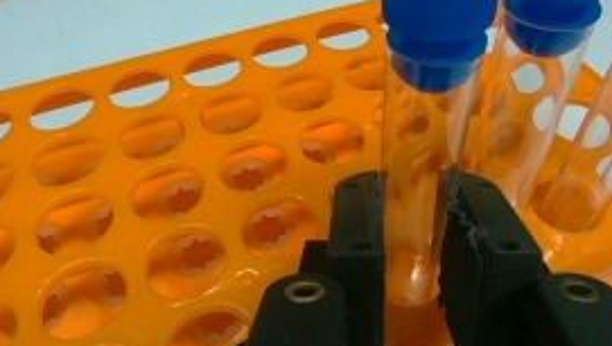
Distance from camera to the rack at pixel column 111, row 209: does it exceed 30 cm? no
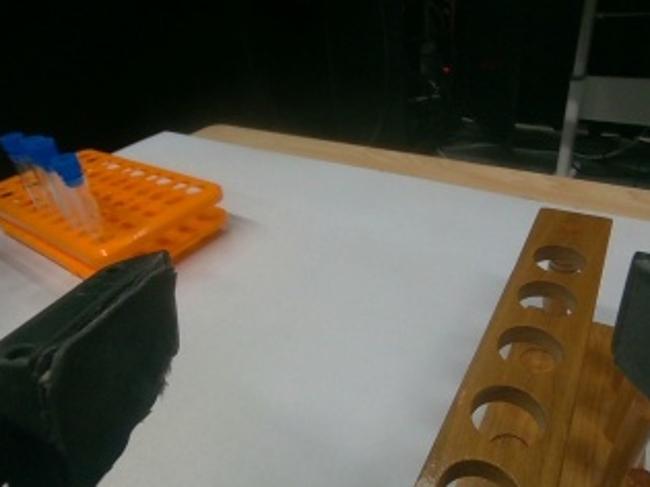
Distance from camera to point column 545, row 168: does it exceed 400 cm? no
